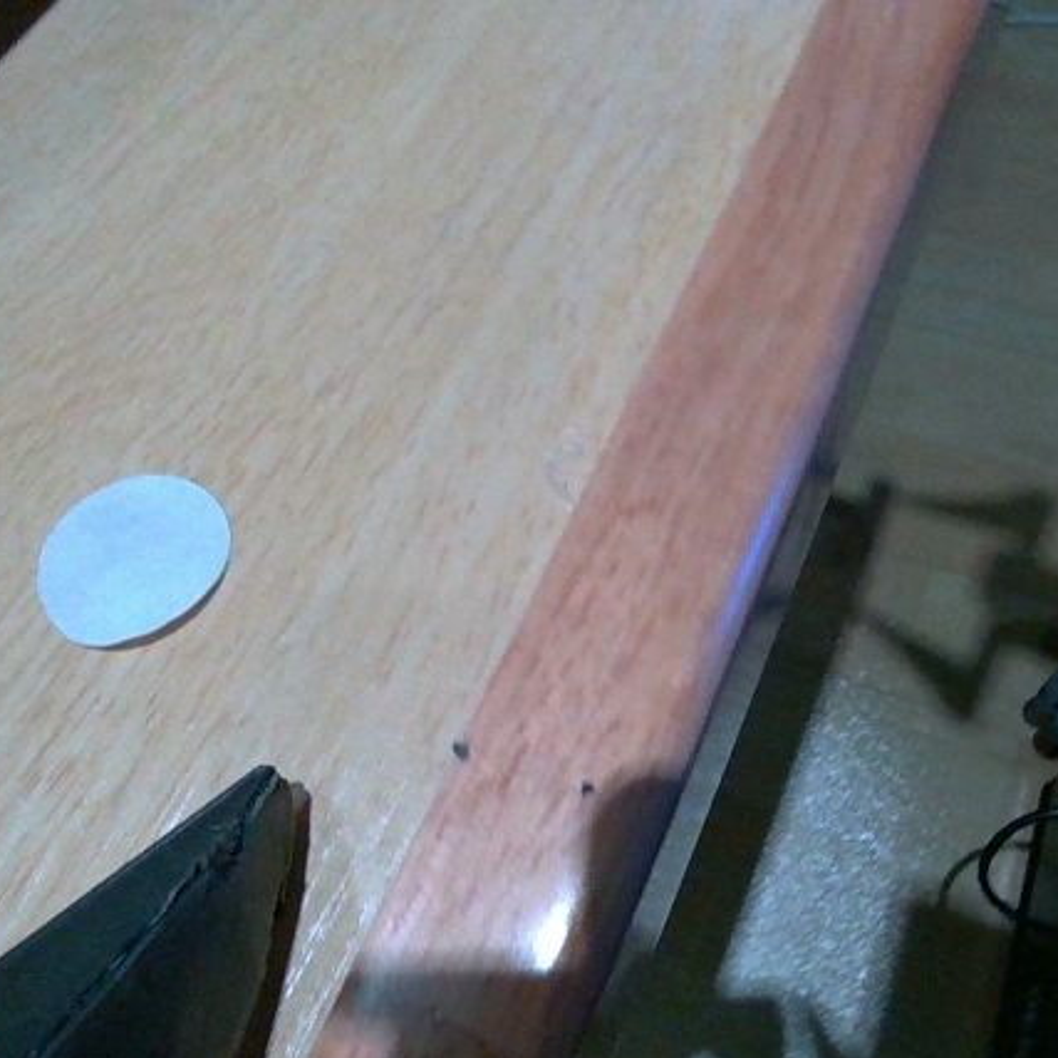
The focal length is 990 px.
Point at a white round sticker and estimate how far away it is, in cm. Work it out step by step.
Position in the image: (132, 561)
Edge pixels: (60, 632), (203, 488)
Apparent span = √((203 − 60)² + (632 − 488)²) = 203 px
Actual span ≈ 2.5 cm
Distance from the camera = focal length × actual span ÷ apparent span = 990 × 2.5 ÷ 203 = 12.2 cm
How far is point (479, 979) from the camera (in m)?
0.09
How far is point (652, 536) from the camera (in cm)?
11.7
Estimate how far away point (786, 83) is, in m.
0.15
